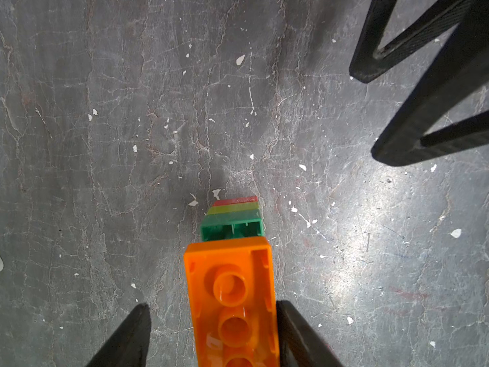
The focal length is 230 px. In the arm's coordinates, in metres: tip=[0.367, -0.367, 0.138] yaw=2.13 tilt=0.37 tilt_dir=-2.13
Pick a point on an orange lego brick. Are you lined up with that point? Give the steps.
Orange lego brick: pixel (234, 312)
Going straight down, the gripper lands at: (212, 318)
Error right in the picture ≈ 0.009 m
Error up in the picture ≈ 0.009 m
Picture right, in the arm's axes = (cos(yaw), sin(yaw)) = (cos(2.13), sin(2.13)) = (-0.531, 0.848)
Picture up, in the arm's axes = (-sin(yaw), cos(yaw)) = (-0.848, -0.531)
Move = error right × picture right + error up × picture up = 0.009 × (-0.531, 0.848) + 0.009 × (-0.848, -0.531) = (-0.012, 0.003) m
Goal = tip + move = (0.367, -0.367) + (-0.012, 0.003) = (0.355, -0.364) m
Distance to move = √((-0.012)² + 0.003²) = 0.012 m
Lined up (within 0.02 m)? 0.012 < 0.02, so yes
